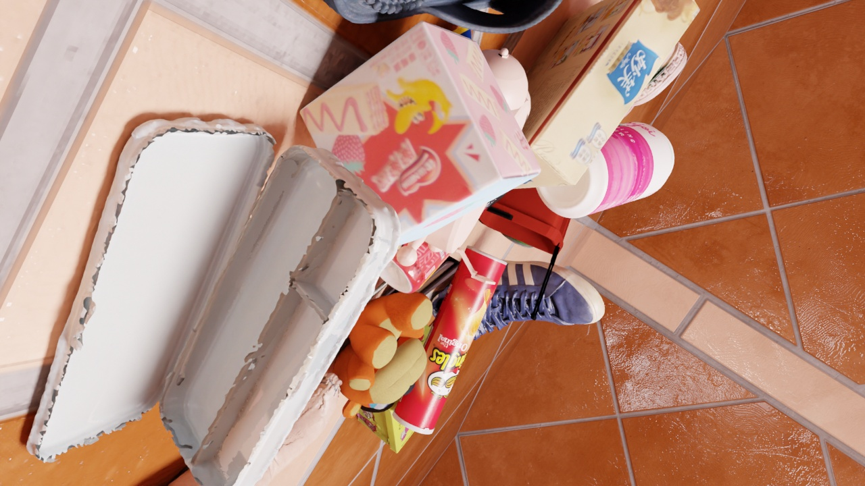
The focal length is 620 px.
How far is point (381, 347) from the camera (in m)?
0.618
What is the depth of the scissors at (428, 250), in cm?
66.8
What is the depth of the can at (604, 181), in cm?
67.6
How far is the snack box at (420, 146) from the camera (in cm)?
36.4
